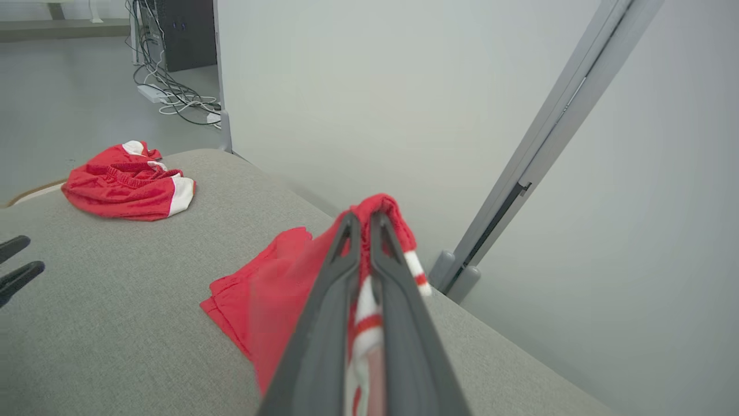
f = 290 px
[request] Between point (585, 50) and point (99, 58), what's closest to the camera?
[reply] point (585, 50)
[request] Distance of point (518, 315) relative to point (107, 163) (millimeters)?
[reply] 917
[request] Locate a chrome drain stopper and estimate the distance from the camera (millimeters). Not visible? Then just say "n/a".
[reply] n/a
